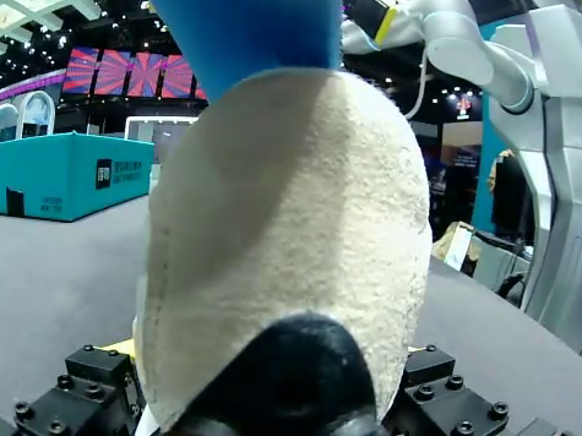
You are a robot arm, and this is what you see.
[INFO] the point at (462, 107) distance from lens: 3.41 meters
[INFO] measured depth of the point at (102, 176): 0.38 meters
[INFO] the point at (441, 375) range from camera: 0.06 meters
[INFO] the point at (167, 116) vs the point at (460, 148) farther: the point at (167, 116)
[INFO] farther item, the point at (483, 199) vs the point at (52, 200): the point at (483, 199)
[INFO] straight-line distance the point at (483, 199) to the point at (167, 116): 5.09 meters
[INFO] the point at (441, 375) to the point at (462, 107) dist: 4.85 meters
